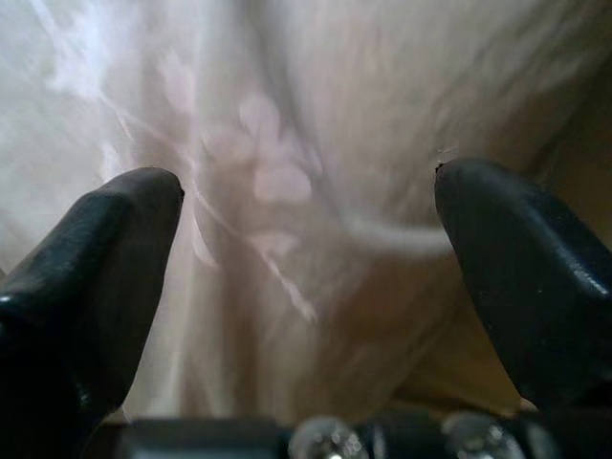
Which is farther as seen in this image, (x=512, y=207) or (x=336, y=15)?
(x=336, y=15)

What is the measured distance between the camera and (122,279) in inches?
2.62

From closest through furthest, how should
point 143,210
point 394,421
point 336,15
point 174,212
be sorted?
point 394,421
point 143,210
point 174,212
point 336,15

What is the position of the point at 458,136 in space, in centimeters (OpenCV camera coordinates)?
(5.5, -3.2, 13.5)

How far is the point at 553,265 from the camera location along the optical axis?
62mm

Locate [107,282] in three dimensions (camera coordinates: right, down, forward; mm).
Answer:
(-33, 10, 62)

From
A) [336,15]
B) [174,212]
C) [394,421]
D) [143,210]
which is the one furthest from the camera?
[336,15]

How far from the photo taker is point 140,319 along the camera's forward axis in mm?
74

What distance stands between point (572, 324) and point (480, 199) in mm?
31

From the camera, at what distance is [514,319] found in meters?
0.071

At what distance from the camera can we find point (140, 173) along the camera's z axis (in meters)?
0.089

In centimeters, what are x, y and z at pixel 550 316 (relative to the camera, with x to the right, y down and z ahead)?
(4.1, 1.5, 6.2)

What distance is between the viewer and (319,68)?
13.3 centimetres

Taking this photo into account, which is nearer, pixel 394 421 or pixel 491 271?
pixel 394 421

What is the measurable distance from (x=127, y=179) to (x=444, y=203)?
2.99 inches

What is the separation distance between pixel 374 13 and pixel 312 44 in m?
0.023

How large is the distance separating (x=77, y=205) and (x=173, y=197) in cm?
2.9

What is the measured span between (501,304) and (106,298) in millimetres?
74

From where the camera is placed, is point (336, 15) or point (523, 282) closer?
point (523, 282)

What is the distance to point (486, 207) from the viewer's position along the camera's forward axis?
7.9 cm

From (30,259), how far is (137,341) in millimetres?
25

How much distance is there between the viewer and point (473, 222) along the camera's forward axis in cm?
8.4

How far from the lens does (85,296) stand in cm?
5.7
